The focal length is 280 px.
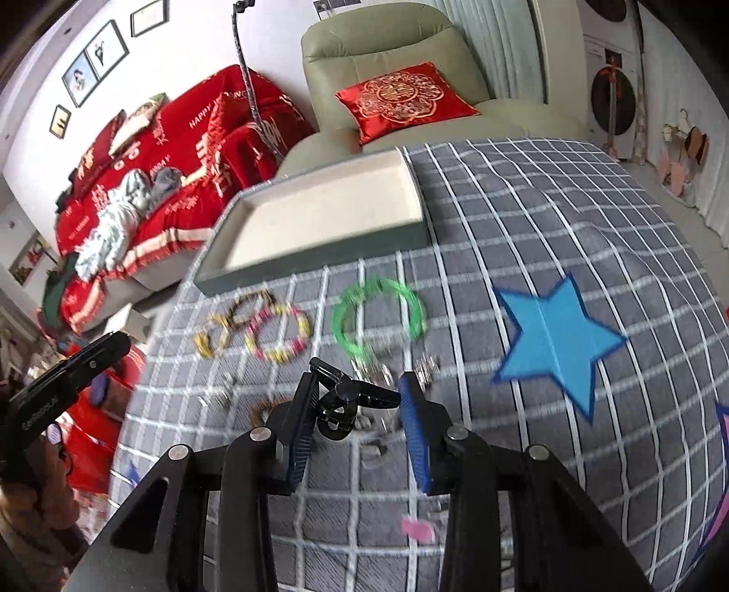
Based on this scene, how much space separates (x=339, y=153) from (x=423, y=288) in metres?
0.649

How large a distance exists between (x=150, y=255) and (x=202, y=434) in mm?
1220

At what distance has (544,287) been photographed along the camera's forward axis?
20.8 centimetres

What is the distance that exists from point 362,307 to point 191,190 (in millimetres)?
1205

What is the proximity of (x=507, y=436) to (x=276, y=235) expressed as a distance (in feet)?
1.176

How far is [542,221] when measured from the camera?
0.827ft

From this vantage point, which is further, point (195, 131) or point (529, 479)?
point (195, 131)

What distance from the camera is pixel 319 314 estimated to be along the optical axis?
0.870 ft

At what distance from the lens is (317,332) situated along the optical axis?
0.253 metres

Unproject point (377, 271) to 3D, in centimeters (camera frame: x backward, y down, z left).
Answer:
(-27.7, -3.9, -2.0)

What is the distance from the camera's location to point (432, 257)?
0.267m

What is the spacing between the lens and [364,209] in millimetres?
348

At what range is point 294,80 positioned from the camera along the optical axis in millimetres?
1175

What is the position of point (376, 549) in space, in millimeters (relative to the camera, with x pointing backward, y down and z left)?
(-133, 155, -13)

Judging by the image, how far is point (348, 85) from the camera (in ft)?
2.941

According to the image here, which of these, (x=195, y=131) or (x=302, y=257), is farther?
(x=195, y=131)

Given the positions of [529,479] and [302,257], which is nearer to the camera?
[529,479]

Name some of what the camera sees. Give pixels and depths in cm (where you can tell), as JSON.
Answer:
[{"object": "yellow cord bracelet", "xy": [211, 337]}, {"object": "brown spiral hair tie", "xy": [264, 410]}, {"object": "green bangle", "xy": [377, 318]}, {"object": "black hair clip", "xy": [347, 401], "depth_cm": 11.3}, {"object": "shallow grey tray", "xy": [326, 209], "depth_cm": 37.4}, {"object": "pink-and-yellow bead bracelet", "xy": [278, 334]}]
